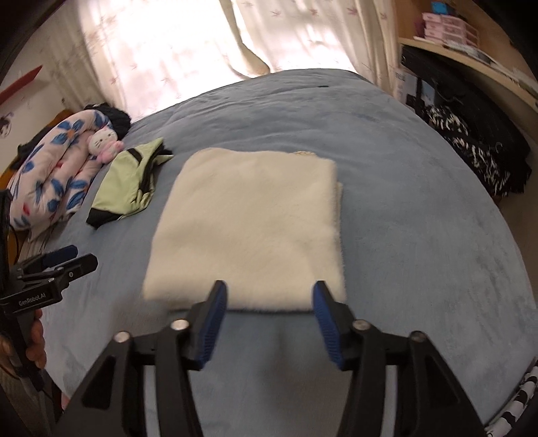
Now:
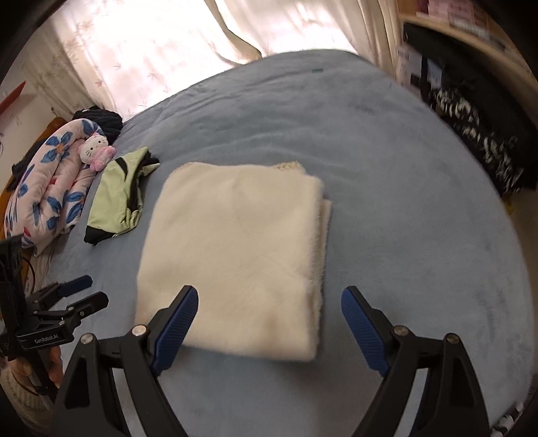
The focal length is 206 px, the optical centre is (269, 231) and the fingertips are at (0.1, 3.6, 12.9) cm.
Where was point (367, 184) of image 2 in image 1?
[372, 172]
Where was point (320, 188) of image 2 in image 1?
[334, 168]
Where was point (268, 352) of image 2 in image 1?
[294, 300]
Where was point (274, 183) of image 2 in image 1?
[293, 164]
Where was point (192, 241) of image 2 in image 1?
[216, 205]
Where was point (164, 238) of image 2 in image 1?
[187, 203]
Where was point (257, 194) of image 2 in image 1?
[277, 171]
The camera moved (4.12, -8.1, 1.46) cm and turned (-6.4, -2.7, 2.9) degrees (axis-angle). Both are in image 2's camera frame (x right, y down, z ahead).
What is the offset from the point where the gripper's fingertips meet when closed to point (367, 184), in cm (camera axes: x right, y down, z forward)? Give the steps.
Same point in image 1: (372, 172)
Lens distortion: too large to triangulate
Estimated depth ≈ 30.1 cm
Right of the camera ≈ 15.9 cm
Down from the camera ≈ -7.5 cm
Offset = (right, down, depth) − fingertips = (15.9, -7.5, 30.1) − (0.1, 3.6, 12.9) = (15.8, -11.1, 17.2) cm
Between the fingers? no
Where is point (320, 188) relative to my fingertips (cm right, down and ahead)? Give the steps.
Same point in image 1: (334, 168)
Lens distortion: too large to triangulate
Estimated depth ≈ 28.9 cm
Right of the camera ≈ 7.4 cm
Down from the camera ≈ -6.2 cm
Offset = (right, down, depth) − fingertips = (7.4, -6.2, 28.9) − (0.1, 3.6, 12.9) = (7.3, -9.8, 16.0) cm
Between the fingers? no
